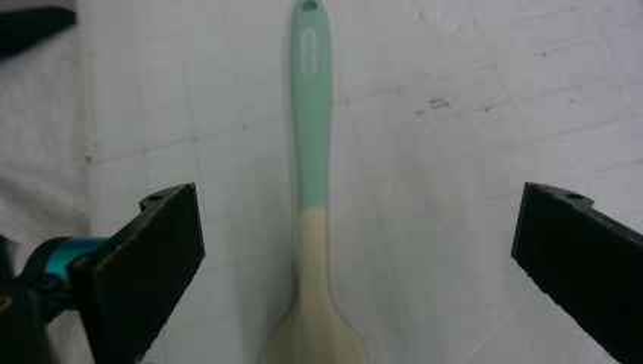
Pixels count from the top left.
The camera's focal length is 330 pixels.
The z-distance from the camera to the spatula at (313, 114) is 5.9 in.
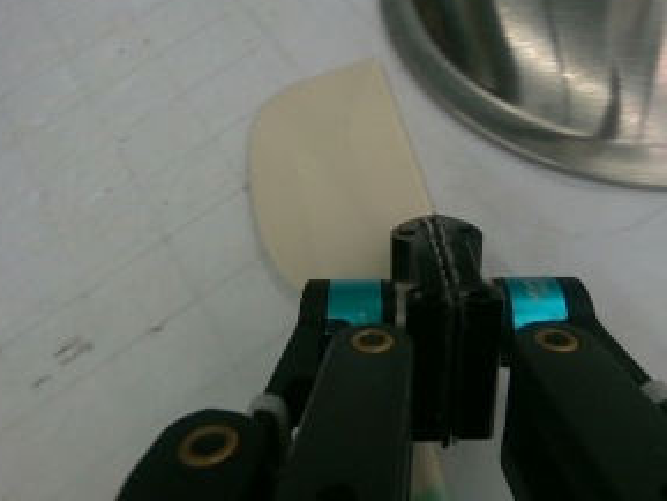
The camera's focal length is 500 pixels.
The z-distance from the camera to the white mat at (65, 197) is 5.6 in.
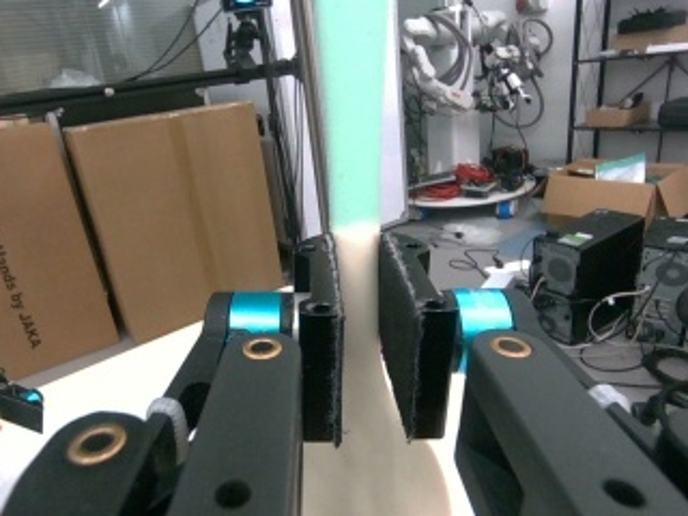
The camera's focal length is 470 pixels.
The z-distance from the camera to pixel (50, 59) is 76.6 in.
